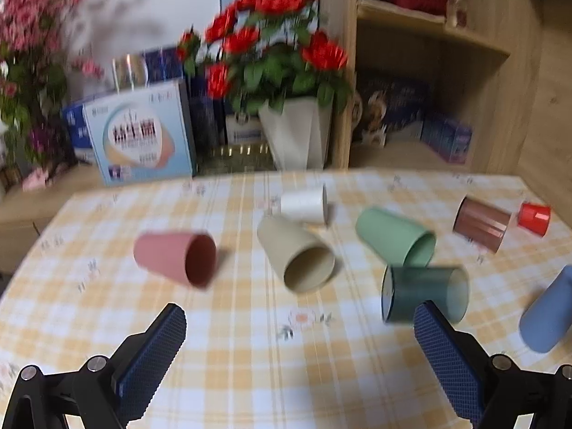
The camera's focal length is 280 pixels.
**Question:** Suppose a detector swapped the horizontal pixel positions of the green cup at column 398, row 239 and the red cup at column 183, row 258, with x growing rightward. Would the x-value it gives the green cup at column 398, row 239 be too large or too small?
1) too large
2) too small
**Answer:** 2

**Question:** Would the red cup at column 183, row 258 have to move rightward in the picture to reach its centre?
1) yes
2) no
**Answer:** 1

